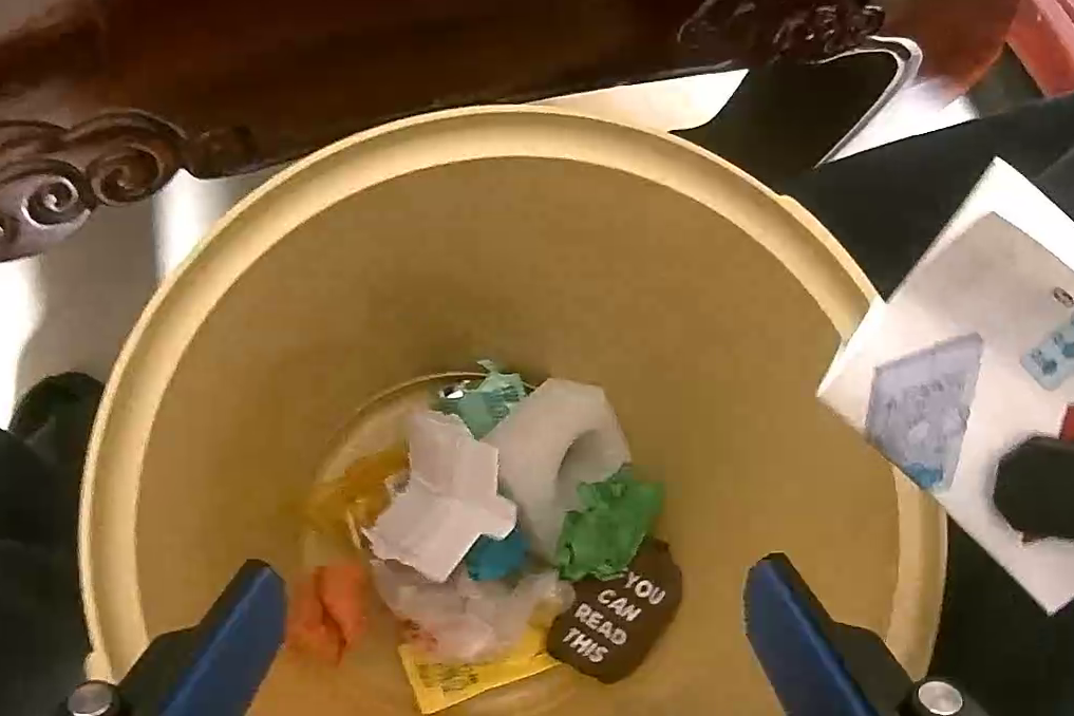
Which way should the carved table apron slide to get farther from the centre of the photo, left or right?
left
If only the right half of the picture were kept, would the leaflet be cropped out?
no
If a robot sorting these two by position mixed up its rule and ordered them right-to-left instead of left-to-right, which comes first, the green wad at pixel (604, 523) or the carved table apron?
the green wad
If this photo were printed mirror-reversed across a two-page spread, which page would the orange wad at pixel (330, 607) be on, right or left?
right
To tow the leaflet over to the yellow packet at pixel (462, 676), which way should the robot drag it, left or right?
left
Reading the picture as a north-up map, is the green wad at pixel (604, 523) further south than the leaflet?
yes
